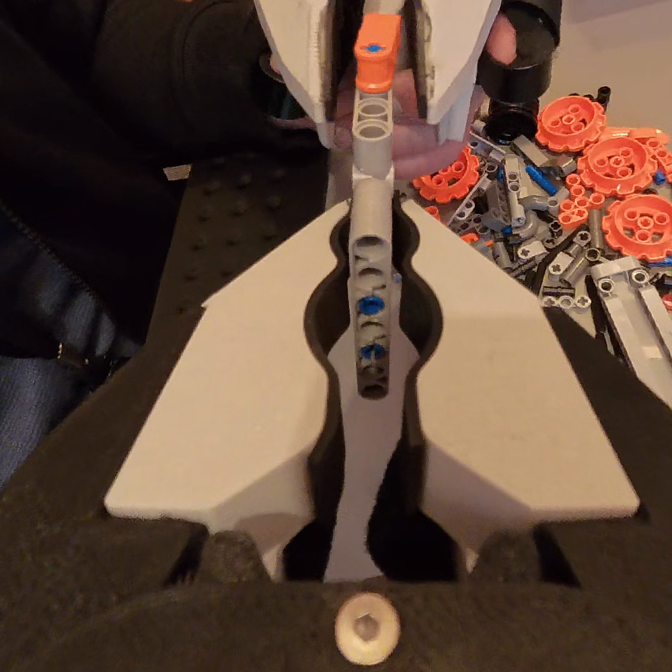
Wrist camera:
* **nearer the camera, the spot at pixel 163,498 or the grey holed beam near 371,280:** the spot at pixel 163,498
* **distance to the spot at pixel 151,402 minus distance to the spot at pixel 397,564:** -17 centimetres
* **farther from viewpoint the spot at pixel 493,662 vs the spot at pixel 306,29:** the spot at pixel 306,29
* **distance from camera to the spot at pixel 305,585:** 6 centimetres
